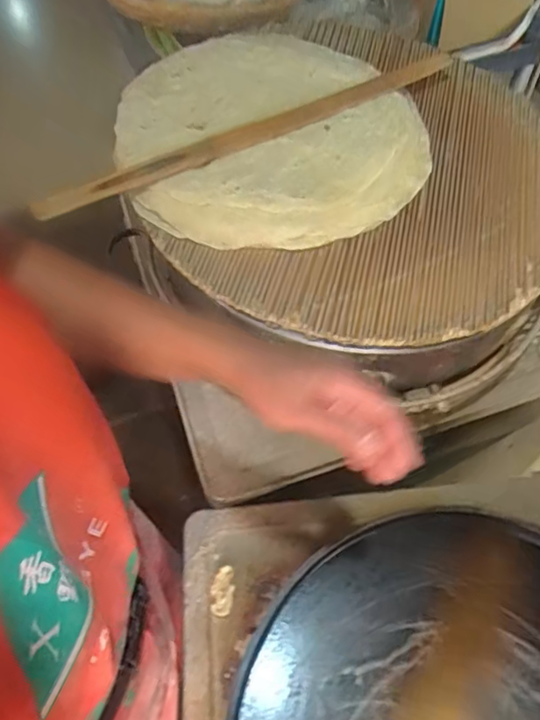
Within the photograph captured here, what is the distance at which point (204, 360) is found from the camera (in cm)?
44.9

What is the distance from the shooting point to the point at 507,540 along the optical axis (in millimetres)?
742

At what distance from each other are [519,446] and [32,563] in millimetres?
1123

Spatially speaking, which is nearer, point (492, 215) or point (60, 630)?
point (60, 630)

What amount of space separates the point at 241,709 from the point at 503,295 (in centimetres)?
56.1

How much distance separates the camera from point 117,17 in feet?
3.88

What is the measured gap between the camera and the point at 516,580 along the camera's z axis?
2.387 feet

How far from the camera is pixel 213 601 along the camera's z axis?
2.427ft

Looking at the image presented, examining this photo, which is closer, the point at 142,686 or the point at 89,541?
the point at 89,541

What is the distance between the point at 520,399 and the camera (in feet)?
2.89

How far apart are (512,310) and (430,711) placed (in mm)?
434

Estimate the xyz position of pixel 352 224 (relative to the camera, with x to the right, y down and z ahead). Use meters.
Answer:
(0.107, -0.176, 0.738)

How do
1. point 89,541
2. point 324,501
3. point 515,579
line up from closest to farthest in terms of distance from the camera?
point 89,541
point 515,579
point 324,501

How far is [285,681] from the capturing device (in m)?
0.68

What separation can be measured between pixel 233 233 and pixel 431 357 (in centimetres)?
29.0

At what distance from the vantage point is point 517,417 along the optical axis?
935mm

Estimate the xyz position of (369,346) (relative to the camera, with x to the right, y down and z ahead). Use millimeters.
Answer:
(116, -16, 675)

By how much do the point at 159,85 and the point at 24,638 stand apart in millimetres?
800

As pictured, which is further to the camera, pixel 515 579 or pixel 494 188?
pixel 494 188

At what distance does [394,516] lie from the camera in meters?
0.76

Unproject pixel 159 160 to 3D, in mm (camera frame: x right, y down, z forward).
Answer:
(-145, -265, 766)

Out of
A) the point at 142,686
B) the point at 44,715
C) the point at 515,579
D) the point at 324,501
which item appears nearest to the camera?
the point at 44,715

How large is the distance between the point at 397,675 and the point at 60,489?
1.722ft
